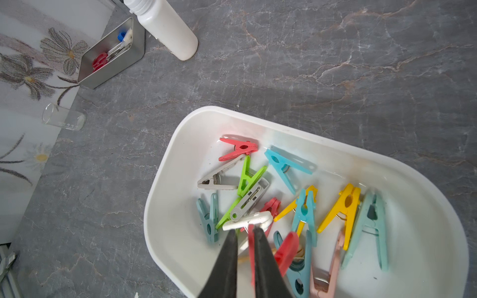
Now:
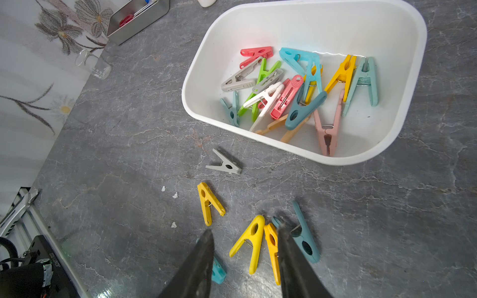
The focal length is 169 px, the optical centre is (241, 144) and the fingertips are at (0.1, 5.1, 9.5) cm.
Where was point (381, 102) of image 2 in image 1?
[391, 265]
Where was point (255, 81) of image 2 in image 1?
[235, 187]
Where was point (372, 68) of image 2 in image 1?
[381, 216]
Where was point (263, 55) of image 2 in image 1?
[246, 152]
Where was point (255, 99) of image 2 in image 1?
[234, 228]
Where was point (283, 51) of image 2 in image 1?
[270, 154]
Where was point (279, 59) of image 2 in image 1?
[265, 159]
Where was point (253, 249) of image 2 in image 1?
out of view
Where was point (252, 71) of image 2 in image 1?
[233, 166]
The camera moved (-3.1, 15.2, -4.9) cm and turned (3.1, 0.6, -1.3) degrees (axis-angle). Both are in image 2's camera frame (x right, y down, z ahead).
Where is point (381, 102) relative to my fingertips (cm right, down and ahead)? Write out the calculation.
Same point in image 1: (391, 265)
Lens distortion: small
Without the rotation = (391, 265) rotated by (-3.1, -0.6, 1.3) degrees = (391, 282)
Parallax in y = 282 - 102 = 180 px
Pixels from centre = 282 - 144 = 138 px
Depth = (focal length * move down - pixels from centre * move ahead) / parallax = (169 * 15.2 - 138 * (-4.9)) / 180 = (2568.8 - (-676.2)) / 180 = 3245 / 180 = 18.0 cm
Right of the camera: about 14.9 cm
Down from the camera: about -4.2 cm
Offset = (right, down, depth) - fingertips = (14.9, -4.2, 18.0) - (0.1, 5.1, 9.5) = (14.8, -9.3, 8.5) cm
If I closed now, would that point be between the fingertips? no
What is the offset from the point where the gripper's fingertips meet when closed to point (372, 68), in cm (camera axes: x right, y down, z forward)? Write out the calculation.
Same point in image 1: (381, 216)
Lens distortion: small
Without the rotation = (381, 216) rotated by (-3.1, -0.6, 1.3) degrees = (380, 230)
Parallax in y = 230 - 68 = 162 px
Pixels from centre = 230 - 144 = 86 px
Depth = (focal length * move down - pixels from centre * move ahead) / parallax = (169 * 15.2 - 86 * (-4.9)) / 162 = (2568.8 - (-421.4)) / 162 = 2990.2 / 162 = 18.5 cm
Right of the camera: about 14.4 cm
Down from the camera: about -7.8 cm
Offset = (right, down, depth) - fingertips = (14.4, -7.8, 18.5) - (0.1, 5.1, 9.5) = (14.3, -12.9, 9.0) cm
If I closed now, would that point be between the fingertips? no
